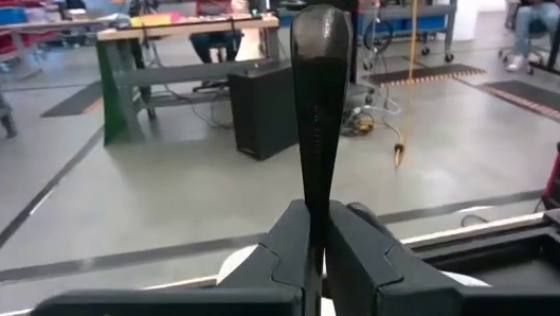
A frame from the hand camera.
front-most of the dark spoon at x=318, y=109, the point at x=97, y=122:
The dark spoon at x=318, y=109
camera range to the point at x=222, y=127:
280 cm
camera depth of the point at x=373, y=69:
392 cm
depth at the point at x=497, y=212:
167 cm
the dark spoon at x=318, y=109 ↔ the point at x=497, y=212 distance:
193 cm
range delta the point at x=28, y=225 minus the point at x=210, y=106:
-137 cm
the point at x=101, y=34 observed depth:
218 cm
